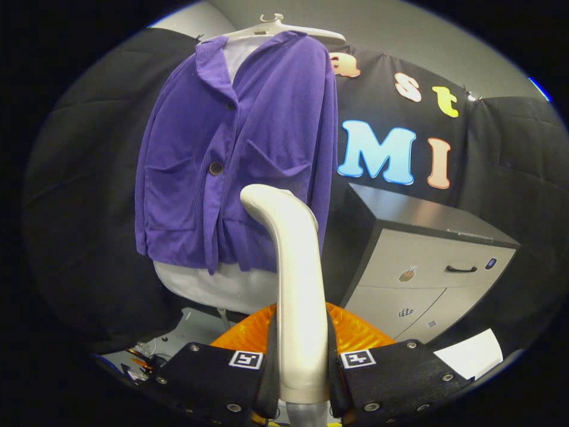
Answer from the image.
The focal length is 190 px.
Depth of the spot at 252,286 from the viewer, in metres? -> Close to 0.340 m.
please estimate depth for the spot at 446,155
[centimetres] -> I'd say 70.2 cm.
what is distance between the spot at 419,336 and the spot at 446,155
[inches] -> Looks like 38.6 in.
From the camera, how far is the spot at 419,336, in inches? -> It's about 17.0 in away.
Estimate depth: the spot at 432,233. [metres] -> It's about 0.274 m away.
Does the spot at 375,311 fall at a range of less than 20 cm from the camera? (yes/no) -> no
